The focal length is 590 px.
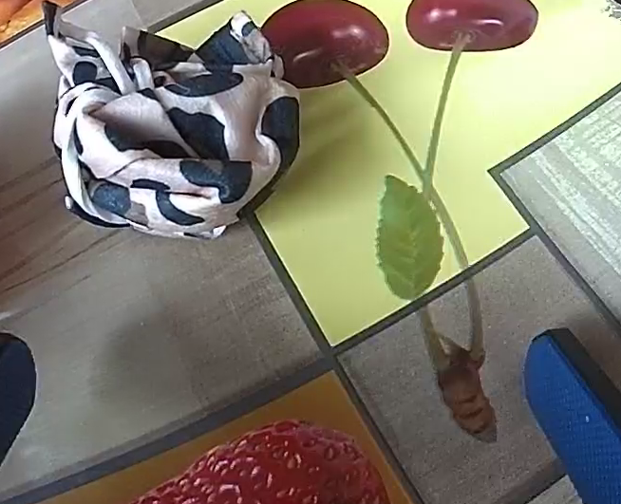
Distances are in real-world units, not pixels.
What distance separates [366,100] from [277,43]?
3.6 centimetres

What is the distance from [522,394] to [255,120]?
7.7 centimetres

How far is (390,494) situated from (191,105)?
0.276 feet

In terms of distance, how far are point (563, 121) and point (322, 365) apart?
84mm

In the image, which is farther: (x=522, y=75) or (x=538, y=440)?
(x=522, y=75)

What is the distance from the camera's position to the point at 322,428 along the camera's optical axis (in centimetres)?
11.3

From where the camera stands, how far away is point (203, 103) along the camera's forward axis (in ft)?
0.35

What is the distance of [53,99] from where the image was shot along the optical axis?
0.17 m

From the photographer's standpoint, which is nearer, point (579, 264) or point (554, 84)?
point (579, 264)

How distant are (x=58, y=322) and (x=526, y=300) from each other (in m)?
0.10

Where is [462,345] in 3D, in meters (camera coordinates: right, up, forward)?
(0.031, -0.020, 0.116)

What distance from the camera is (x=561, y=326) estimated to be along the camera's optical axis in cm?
11.5

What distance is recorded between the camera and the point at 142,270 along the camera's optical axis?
133mm

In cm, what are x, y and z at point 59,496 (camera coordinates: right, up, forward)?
(-5.2, -5.4, 11.0)

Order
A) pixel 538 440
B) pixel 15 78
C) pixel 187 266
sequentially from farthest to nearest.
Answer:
pixel 15 78 → pixel 187 266 → pixel 538 440

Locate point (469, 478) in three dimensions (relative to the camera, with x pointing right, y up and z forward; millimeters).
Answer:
(31, -44, 104)

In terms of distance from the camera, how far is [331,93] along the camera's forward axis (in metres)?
0.15

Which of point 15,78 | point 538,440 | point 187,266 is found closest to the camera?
point 538,440

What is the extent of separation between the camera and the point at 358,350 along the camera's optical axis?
120 millimetres

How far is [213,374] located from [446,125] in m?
0.08

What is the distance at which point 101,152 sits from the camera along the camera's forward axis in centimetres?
10.6

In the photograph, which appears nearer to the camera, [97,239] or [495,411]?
[495,411]

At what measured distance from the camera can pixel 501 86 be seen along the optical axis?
0.14 meters
